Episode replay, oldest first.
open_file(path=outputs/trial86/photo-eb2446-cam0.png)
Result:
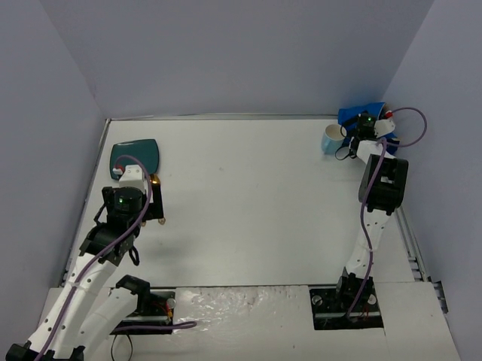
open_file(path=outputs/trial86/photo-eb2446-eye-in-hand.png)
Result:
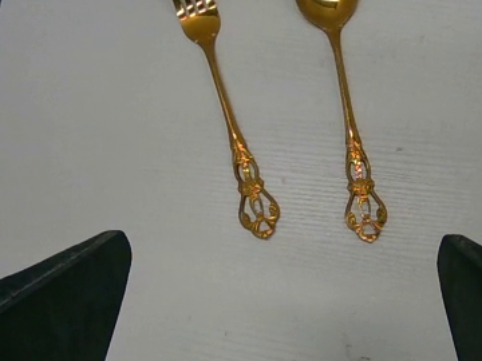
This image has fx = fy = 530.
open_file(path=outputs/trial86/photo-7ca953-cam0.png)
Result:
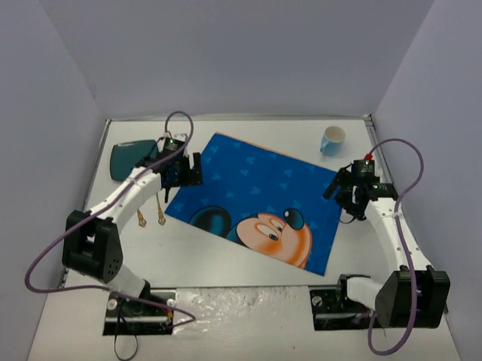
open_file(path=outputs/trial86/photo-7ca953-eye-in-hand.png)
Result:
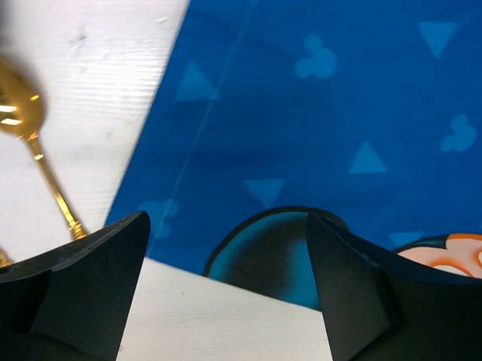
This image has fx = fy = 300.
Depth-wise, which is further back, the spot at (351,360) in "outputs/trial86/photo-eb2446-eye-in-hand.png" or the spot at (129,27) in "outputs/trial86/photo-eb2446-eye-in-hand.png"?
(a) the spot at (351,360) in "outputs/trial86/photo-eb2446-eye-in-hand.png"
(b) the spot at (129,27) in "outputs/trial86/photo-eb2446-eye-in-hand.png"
(b)

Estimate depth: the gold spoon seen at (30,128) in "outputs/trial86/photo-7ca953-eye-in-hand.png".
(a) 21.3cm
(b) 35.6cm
(a)

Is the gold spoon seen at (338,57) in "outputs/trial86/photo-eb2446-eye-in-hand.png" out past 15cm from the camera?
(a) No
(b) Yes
(b)

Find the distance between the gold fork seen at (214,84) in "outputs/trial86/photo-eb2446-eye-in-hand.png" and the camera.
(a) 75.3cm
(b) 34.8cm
(b)

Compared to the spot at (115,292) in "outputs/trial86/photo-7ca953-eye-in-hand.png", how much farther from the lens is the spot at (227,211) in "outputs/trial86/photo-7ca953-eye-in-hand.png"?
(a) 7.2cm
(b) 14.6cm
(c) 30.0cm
(b)

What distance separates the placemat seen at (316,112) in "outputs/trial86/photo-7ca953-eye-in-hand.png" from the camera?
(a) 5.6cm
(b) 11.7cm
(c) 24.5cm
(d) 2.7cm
(c)

